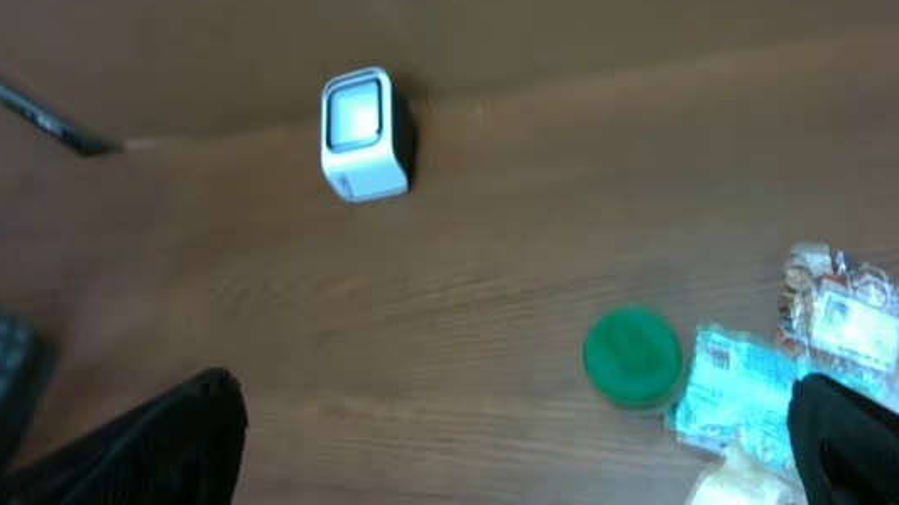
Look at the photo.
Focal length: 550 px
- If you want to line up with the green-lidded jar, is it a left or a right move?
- right
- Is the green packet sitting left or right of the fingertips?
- right
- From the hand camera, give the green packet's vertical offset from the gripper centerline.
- down 20.4 cm
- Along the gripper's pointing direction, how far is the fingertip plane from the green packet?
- 19.6 cm
